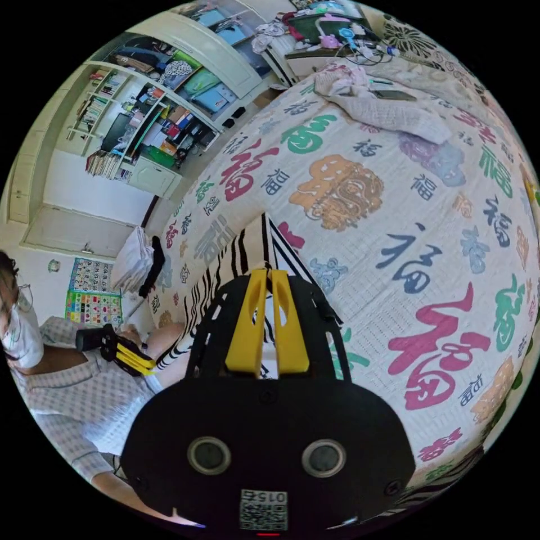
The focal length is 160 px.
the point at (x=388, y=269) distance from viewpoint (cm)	21
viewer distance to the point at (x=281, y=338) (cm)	7
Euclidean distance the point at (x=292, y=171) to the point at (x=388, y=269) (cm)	29
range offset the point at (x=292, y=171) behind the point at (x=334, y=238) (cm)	6
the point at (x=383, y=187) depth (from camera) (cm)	22
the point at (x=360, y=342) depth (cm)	22
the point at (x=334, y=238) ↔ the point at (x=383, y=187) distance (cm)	14
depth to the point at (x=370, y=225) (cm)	23
